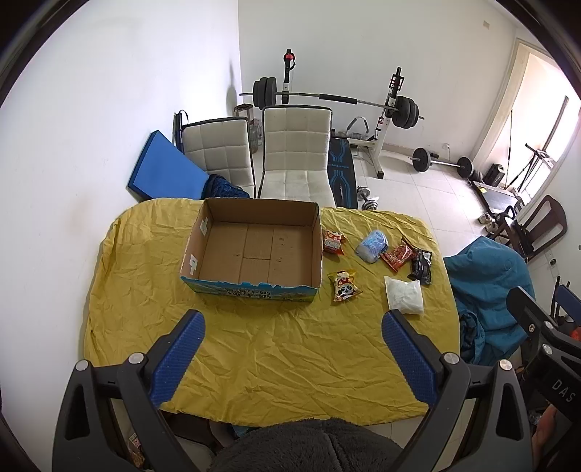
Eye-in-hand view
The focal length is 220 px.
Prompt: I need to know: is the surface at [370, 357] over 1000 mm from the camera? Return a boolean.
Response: false

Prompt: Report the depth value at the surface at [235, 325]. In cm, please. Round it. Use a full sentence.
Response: The surface at [235, 325] lies at roughly 53 cm from the camera.

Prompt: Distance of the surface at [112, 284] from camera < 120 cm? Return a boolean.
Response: true

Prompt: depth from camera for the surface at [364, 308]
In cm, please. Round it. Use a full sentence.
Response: The surface at [364, 308] is at a depth of 56 cm.

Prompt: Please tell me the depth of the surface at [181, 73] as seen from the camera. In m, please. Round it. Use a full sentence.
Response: Along the camera's viewing axis, the surface at [181, 73] is 0.80 m out.

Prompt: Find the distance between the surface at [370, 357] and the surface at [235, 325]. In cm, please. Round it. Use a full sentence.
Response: From the surface at [370, 357] to the surface at [235, 325] it is 35 cm.

